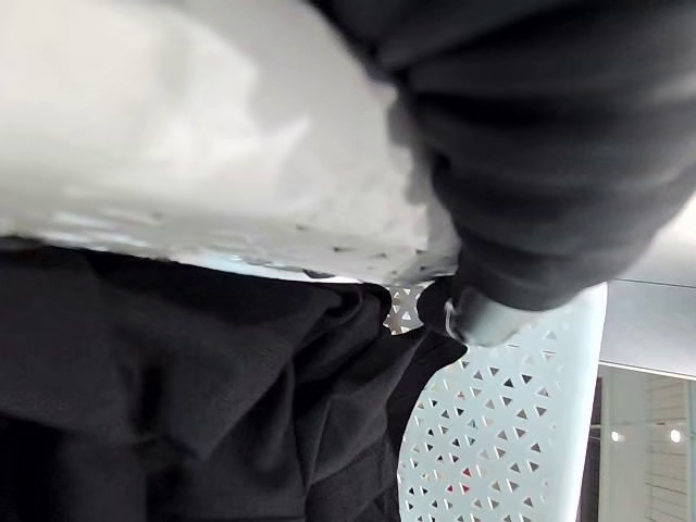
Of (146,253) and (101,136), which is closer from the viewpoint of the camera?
(101,136)

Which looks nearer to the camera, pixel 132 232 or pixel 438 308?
pixel 132 232

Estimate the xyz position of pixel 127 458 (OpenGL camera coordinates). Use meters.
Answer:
(-0.046, -0.038, -0.067)

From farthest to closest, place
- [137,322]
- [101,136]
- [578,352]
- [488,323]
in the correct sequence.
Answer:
[578,352], [488,323], [137,322], [101,136]

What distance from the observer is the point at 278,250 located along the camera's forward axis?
79 millimetres

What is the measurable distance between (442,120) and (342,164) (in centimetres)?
2.0

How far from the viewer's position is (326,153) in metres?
0.062

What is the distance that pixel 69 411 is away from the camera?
0.060 metres

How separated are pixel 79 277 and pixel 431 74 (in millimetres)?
76

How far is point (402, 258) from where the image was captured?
89mm

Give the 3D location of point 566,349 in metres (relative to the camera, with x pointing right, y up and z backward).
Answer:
(0.092, -0.034, -0.144)

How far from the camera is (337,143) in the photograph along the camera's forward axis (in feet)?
0.199

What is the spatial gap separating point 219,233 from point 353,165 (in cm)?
3.1

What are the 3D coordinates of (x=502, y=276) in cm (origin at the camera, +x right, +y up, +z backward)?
(3.2, -0.1, -7.1)

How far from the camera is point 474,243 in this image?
70 millimetres

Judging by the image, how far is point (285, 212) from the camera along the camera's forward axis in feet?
0.218

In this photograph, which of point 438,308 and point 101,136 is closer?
point 101,136

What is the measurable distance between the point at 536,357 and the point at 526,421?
0.102 feet

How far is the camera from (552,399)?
14.7cm

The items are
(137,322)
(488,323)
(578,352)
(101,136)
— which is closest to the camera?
(101,136)

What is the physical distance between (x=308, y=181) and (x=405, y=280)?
1.95 inches

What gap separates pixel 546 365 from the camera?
5.86 inches

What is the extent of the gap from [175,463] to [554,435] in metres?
0.151
